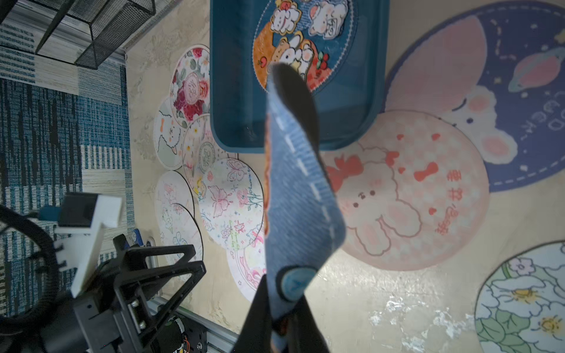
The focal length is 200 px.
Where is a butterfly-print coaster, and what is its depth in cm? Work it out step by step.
Pixel: (232, 200)
Opposite edges: (231, 158), (231, 249)
Size in pixels = 249 - 158 = 91 px
True size ~ 17.5 cm
Depth = focal length * true size / size in pixels = 200 * 17.5 / 91 = 38.5 cm
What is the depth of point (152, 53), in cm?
56.0
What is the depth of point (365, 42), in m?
0.258
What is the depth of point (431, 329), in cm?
23.6
